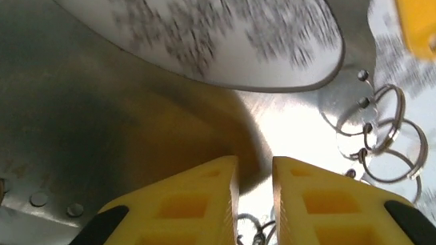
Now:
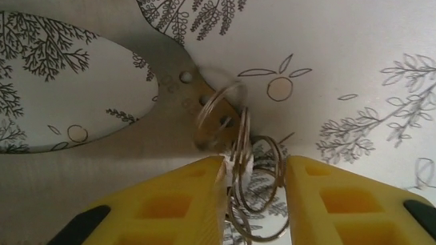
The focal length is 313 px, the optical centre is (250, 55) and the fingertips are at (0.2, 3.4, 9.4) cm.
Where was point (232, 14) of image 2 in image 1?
[425, 86]
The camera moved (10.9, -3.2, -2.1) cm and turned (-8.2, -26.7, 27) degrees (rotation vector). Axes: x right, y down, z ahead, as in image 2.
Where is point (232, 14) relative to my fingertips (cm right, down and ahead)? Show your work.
In image 1: (425, 86)
Lens distortion: small
With the camera's turn undone = (425, 86) rotated by (8.2, 26.7, -27) degrees = (691, -132)
Parallax in x = 691 - 232 = 459 px
Pixels from centre = 691 - 250 = 441 px
Depth = (focal length * move right - pixels from centre * move ahead) / parallax = (313 * 10.9 - 441 * (-2.1)) / 459 = (3411.7 - (-926.1)) / 459 = 4337.8 / 459 = 9.5 cm
Right of the camera = (x - centre x) * depth / focal length = (232 - 250) * 9.5 / 313 = -0.5 cm
Down from the camera = (y - centre y) * depth / focal length = (14 - 55) * 9.5 / 313 = -1.2 cm
Offset = (right, down, depth) - fingertips = (-0.5, -1.2, 9.5) - (0.2, 3.4, 9.4) = (-0.7, -4.6, 0.1) cm
Between the fingers? no
